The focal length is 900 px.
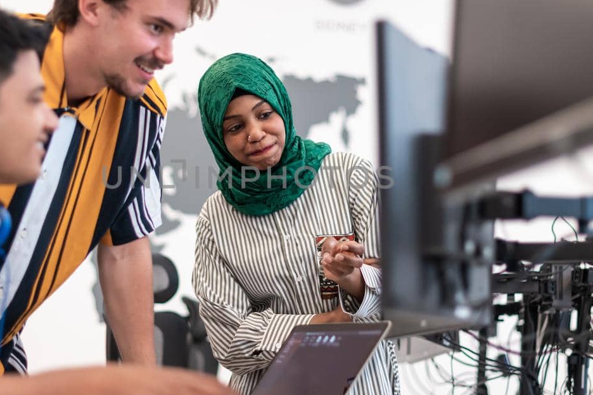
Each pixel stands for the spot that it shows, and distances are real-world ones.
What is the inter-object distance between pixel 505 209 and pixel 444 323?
28 cm

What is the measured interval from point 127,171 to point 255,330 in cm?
47

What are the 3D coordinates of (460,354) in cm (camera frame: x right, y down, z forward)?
(90, 87, 502)

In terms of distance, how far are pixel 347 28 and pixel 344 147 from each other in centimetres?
68

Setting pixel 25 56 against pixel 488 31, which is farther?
pixel 25 56

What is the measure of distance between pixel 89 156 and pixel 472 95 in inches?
39.3

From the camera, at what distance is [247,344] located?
2.07m

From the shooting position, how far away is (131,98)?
1.93m

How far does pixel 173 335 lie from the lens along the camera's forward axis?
3848 mm

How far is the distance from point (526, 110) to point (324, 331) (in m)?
0.73

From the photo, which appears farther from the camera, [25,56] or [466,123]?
[25,56]

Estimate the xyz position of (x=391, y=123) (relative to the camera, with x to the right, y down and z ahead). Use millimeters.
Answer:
(131, -102, 1238)

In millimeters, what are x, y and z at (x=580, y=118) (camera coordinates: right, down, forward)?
(293, -82, 943)

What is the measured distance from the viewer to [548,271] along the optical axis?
99.2 inches

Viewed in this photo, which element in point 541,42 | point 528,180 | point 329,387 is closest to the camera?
point 541,42

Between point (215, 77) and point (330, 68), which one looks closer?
point (215, 77)

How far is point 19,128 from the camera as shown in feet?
4.31

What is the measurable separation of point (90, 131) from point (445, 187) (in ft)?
3.19

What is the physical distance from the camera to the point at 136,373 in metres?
1.07

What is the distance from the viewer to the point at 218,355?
217 cm

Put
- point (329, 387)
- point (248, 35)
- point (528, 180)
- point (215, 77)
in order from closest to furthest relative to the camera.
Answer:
point (528, 180), point (329, 387), point (215, 77), point (248, 35)

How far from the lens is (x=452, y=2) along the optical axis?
1150 mm

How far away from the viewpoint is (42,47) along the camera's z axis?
1.48 metres
